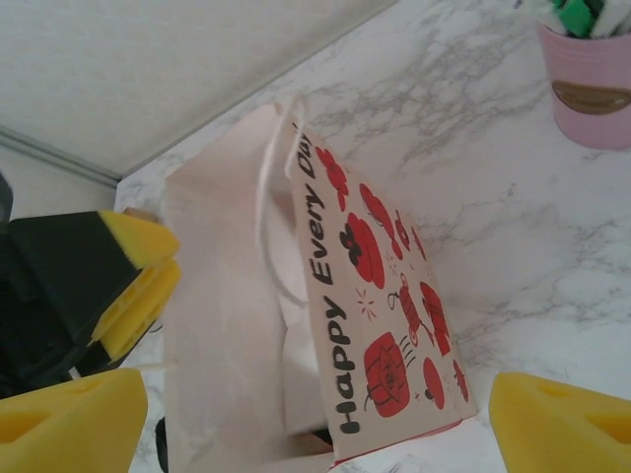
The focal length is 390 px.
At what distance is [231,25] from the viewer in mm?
614

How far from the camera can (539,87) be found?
41.5 cm

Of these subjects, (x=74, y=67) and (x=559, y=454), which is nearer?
(x=559, y=454)

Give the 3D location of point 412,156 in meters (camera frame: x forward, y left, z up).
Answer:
(0.485, -0.122, 0.105)

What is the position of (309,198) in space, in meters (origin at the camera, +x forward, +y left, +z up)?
(0.232, 0.004, 0.025)

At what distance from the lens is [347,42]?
61.2 cm

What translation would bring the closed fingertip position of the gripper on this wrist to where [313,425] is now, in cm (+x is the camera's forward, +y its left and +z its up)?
(20.7, 0.2, -10.8)

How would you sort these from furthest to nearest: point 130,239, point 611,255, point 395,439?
point 611,255 → point 395,439 → point 130,239

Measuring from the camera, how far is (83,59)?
65.5 centimetres

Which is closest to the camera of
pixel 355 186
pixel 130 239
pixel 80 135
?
pixel 130 239

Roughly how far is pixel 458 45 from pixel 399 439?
0.471 metres

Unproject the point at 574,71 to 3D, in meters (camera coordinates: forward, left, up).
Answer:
(0.284, -0.191, 0.124)

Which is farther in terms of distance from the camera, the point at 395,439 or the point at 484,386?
the point at 484,386

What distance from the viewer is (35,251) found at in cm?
15.7

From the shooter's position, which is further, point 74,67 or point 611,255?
point 74,67

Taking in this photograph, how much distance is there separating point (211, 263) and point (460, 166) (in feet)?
0.993

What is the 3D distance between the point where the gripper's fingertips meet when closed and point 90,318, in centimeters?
11.0

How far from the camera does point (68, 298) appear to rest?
6.11 inches

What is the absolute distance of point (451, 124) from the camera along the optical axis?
0.466m

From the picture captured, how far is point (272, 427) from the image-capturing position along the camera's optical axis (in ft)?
0.951

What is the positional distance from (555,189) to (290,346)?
298mm

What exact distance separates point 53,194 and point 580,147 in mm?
1001

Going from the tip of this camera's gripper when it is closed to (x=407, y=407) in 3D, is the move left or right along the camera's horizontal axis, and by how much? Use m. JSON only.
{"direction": "right", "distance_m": 0.056}

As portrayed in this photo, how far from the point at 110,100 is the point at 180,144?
0.153 metres

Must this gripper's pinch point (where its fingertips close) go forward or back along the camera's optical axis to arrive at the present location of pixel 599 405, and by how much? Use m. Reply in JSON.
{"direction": "back", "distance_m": 0.021}

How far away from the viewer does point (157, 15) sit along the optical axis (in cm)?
58.8

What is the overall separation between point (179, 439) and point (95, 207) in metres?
0.893
